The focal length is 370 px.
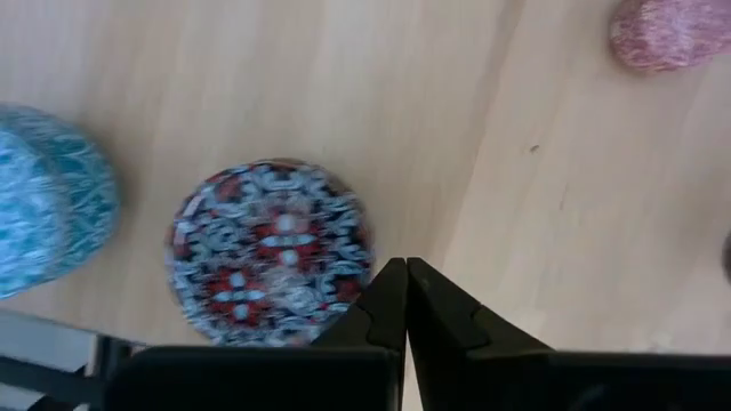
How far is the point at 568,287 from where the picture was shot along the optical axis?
302mm

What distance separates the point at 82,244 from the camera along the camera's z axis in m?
0.12

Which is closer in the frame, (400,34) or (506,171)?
(400,34)

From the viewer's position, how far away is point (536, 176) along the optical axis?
287 mm

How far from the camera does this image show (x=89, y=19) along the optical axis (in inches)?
5.47

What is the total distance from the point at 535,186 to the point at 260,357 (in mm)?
292

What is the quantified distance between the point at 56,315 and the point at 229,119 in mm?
118

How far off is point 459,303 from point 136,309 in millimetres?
149

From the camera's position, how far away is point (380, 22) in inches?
5.38

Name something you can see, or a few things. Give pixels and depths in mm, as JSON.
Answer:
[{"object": "dark holder", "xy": [272, 250], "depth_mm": 104}]

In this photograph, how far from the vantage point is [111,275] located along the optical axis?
157 millimetres

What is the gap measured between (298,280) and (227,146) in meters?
0.07

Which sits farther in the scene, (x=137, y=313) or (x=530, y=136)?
(x=530, y=136)

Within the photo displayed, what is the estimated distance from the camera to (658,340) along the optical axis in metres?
0.31

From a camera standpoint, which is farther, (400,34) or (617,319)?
(617,319)

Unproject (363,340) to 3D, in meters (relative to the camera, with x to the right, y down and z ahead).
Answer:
(-0.001, 0.021, 0.060)

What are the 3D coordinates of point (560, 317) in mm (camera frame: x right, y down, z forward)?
(160, 91, 307)

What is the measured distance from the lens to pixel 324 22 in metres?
0.14
